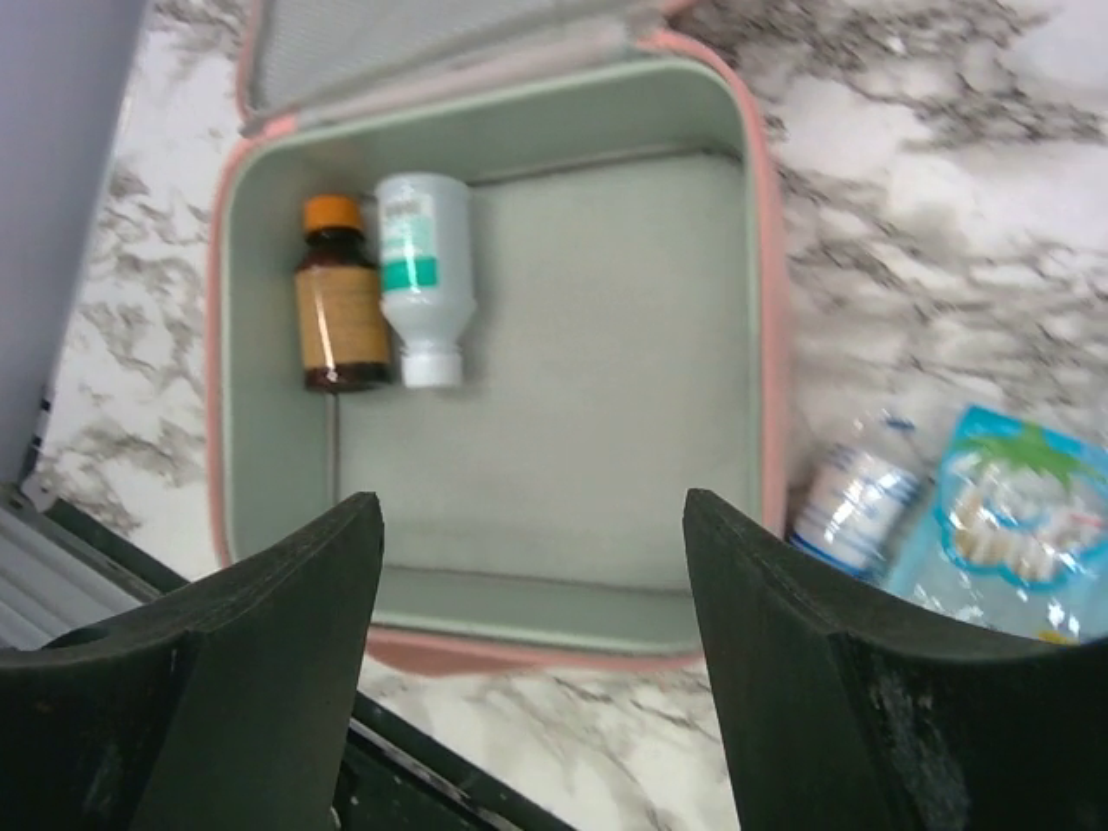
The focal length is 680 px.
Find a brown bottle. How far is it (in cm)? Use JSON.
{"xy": [343, 329], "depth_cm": 33.7}
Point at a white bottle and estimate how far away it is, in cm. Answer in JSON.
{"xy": [428, 303], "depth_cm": 31.7}
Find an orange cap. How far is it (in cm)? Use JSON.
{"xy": [324, 212], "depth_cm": 34.7}
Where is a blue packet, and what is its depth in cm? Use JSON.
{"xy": [1006, 549], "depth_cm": 25.2}
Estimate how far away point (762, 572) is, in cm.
9.5
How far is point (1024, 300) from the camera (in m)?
0.272
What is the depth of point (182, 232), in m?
0.440
